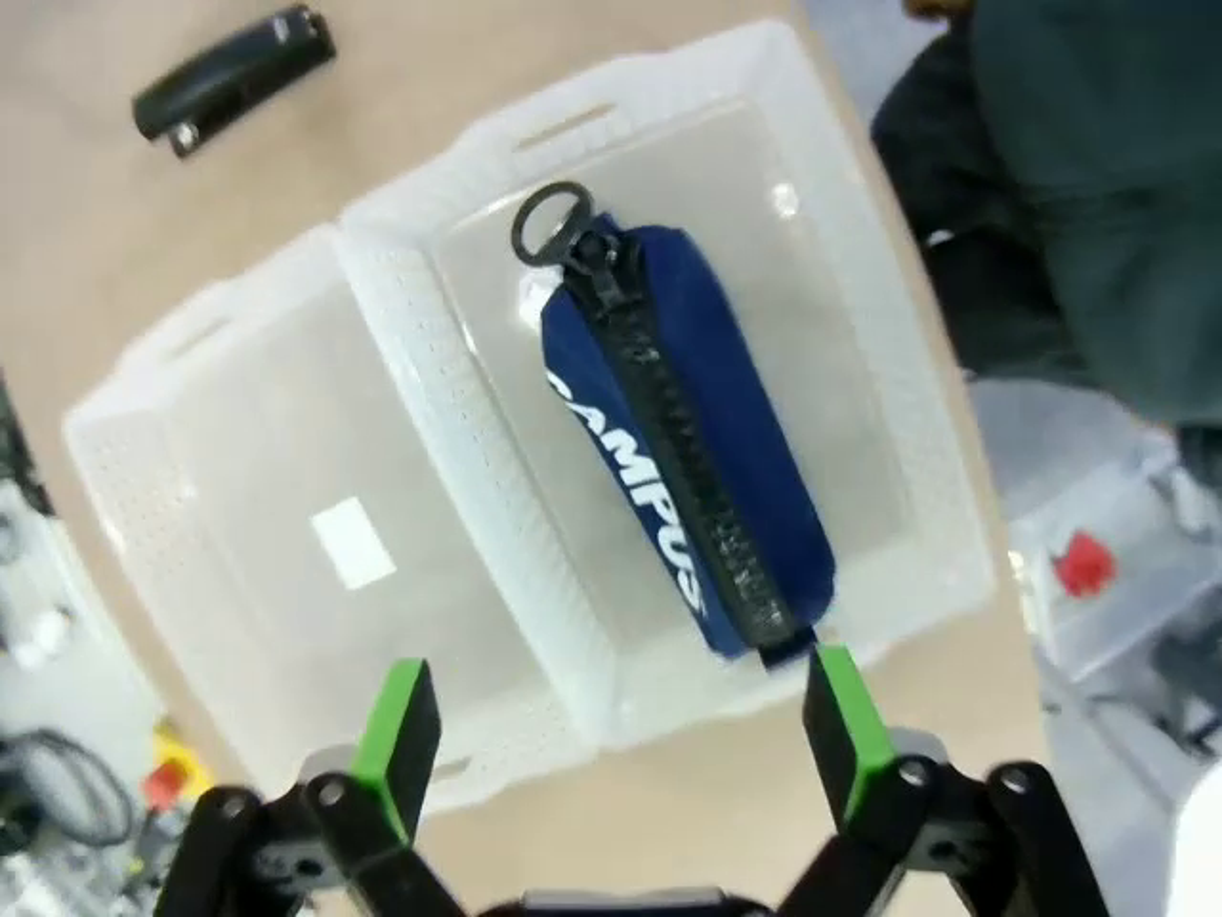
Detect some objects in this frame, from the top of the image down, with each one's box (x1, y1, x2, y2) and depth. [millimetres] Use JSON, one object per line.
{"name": "black stapler", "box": [134, 4, 336, 159], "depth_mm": 290}
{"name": "clear plastic container", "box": [342, 23, 995, 747], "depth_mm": 324}
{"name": "clear plastic bin", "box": [65, 23, 999, 808], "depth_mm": 376}
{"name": "navy blue pencil case", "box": [512, 181, 836, 667], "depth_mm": 266}
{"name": "clear plastic container", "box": [65, 227, 592, 808], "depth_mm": 381}
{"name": "clear plastic bin", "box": [970, 380, 1222, 680], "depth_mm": 1229}
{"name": "clear plastic container", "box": [1010, 457, 1222, 682], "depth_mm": 1197}
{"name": "red object", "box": [1052, 531, 1117, 598], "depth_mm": 1201}
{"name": "yellow plastic part", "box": [153, 720, 216, 800], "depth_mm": 534}
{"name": "red object", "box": [141, 758, 189, 812], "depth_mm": 506}

